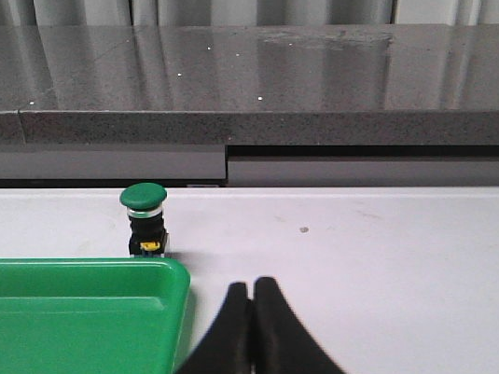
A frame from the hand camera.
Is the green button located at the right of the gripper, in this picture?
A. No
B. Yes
A.
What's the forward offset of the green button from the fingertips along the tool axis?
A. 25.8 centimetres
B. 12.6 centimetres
A.
